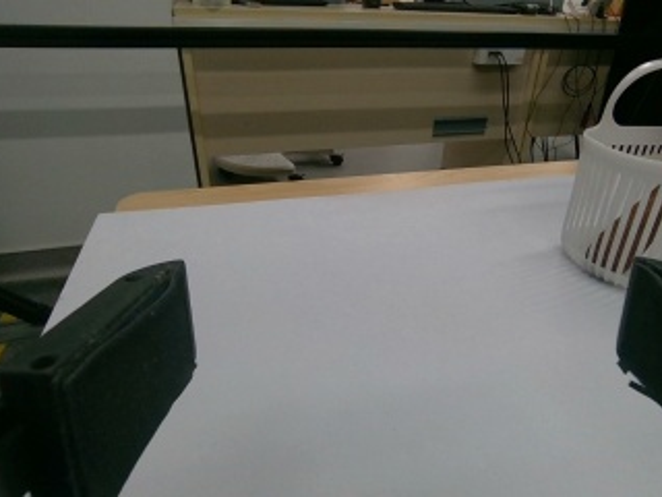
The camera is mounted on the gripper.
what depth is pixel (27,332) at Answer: around 125.5 cm
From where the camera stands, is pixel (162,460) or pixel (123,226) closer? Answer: pixel (162,460)
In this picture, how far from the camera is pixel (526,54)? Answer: around 147.8 cm
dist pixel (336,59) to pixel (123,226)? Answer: around 114.2 cm
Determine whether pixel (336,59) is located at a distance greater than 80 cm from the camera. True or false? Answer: true
